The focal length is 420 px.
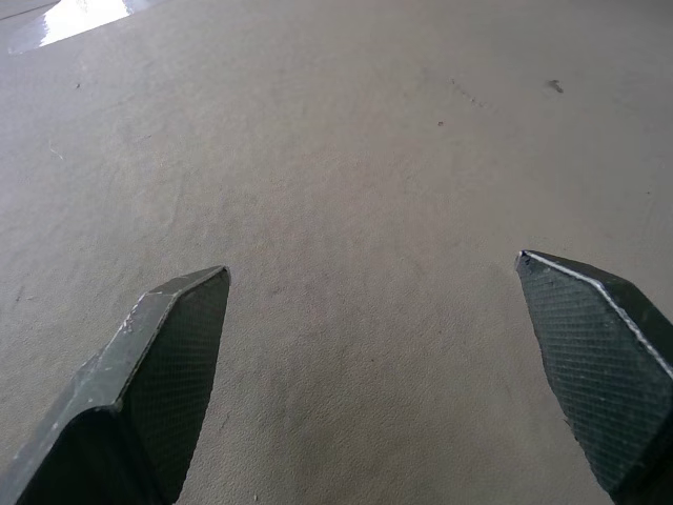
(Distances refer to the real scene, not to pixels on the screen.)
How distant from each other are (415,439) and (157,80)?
17.0 centimetres

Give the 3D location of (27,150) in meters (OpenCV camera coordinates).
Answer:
(-0.114, -0.038, 0.152)

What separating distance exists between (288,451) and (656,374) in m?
0.073

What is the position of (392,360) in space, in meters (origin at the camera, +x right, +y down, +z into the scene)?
(0.014, 0.027, 0.107)

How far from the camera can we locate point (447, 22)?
0.643 ft

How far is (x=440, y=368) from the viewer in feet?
0.345

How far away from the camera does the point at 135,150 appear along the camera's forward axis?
5.93 inches

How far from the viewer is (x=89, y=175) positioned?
144 mm

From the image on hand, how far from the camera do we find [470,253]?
4.89 inches

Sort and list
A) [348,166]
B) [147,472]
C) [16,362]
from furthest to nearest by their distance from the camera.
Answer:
[348,166] > [16,362] > [147,472]

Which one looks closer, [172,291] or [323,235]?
[172,291]

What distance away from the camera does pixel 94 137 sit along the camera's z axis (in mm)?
155

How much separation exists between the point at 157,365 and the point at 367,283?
0.066 meters

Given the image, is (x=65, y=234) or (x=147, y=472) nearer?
(x=147, y=472)

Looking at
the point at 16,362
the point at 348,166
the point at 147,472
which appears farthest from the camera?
the point at 348,166

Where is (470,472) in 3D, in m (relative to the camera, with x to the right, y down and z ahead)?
(0.030, 0.048, 0.091)

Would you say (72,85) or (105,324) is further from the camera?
(72,85)

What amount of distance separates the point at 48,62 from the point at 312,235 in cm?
15.4

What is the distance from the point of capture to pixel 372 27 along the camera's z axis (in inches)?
7.67

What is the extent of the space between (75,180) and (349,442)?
12.6 cm

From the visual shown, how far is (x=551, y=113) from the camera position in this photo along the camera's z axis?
15.9 cm

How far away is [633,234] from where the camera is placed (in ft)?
0.408

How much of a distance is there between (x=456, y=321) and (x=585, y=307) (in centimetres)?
4.0
